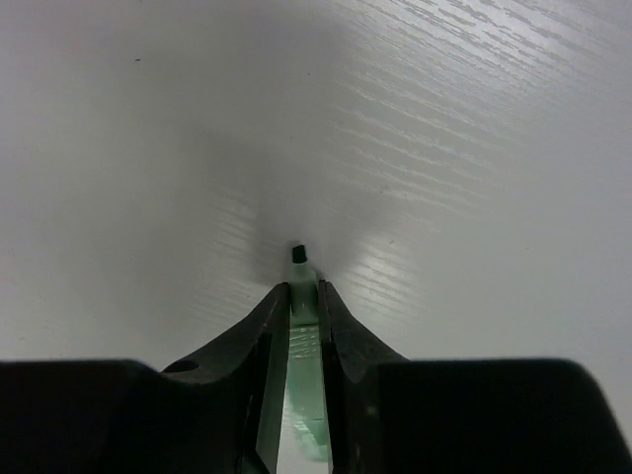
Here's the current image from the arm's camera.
Next: pixel 432,318 or the matte white table seen at 444,148, which is closer to the camera? Answer: the matte white table seen at 444,148
Which one is closer to the lens, pixel 513,296 or pixel 598,87, in this image? Answer: pixel 598,87
Say how far pixel 365,91 is from the matte white table seen at 444,148. Answer: approx. 3.3 cm
pixel 365,91 or pixel 408,306 nearer to camera Answer: pixel 365,91
I want to know how far pixel 218,186 is from the camera. Answer: approx. 13.7 cm
what depth is pixel 247,38 at Answer: approx. 11.5 cm
Could you work out the distance between pixel 513,296 and pixel 218,186? Answer: approx. 12.5 cm
